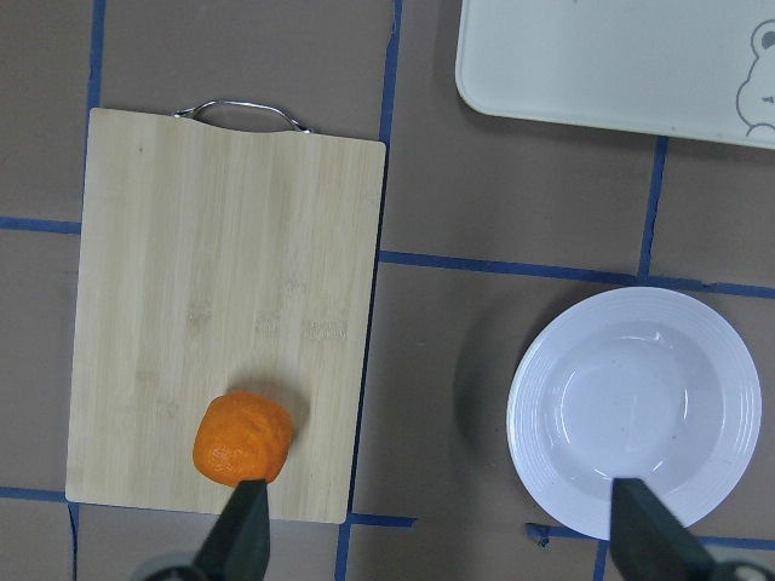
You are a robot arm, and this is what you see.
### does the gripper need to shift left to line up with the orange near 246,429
yep

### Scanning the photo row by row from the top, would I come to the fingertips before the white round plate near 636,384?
Nope.

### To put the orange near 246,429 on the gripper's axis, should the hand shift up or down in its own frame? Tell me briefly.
It's down in the gripper's frame.

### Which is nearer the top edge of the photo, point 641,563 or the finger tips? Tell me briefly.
The finger tips are closer to the top edge than point 641,563.

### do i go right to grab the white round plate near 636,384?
yep

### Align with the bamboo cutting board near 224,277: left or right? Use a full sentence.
In this image, the bamboo cutting board near 224,277 sits on the gripper's left.

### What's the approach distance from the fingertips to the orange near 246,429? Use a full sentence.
Projected onto the approach axis, the distance from the fingertips to the orange near 246,429 comes to 257 mm.

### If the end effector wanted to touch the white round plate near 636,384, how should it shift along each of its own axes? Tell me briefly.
It's 207 mm right, 65 mm down and 345 mm forward.

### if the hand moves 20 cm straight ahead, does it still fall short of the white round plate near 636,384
yep

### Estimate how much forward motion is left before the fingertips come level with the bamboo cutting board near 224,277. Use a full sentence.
In the gripper's forward direction, the gap from the tips to the bamboo cutting board near 224,277 measures 316 mm.

